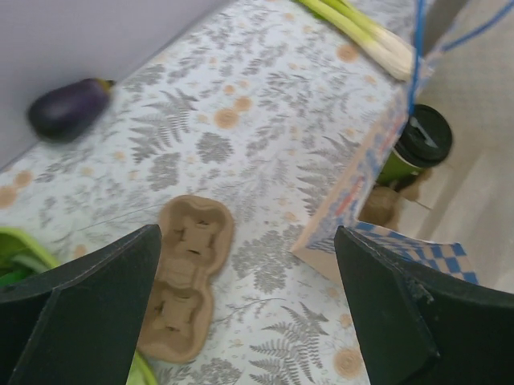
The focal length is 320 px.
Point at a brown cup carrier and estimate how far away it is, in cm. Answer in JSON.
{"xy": [197, 224], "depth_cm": 47.0}
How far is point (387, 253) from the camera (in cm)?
10.8
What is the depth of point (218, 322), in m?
0.46
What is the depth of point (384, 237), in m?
0.23
